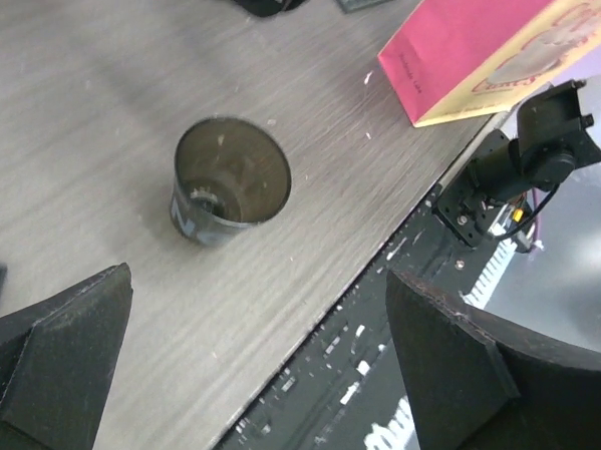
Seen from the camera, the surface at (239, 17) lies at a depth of 19.4 inches.
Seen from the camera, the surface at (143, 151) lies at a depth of 15.0 inches.
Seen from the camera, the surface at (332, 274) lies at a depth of 16.9 inches.
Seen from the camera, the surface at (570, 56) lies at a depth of 22.2 inches.
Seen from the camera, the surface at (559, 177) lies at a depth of 18.5 inches.
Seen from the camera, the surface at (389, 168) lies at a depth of 20.3 inches.
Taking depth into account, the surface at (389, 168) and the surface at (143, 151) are 11.0 inches apart.
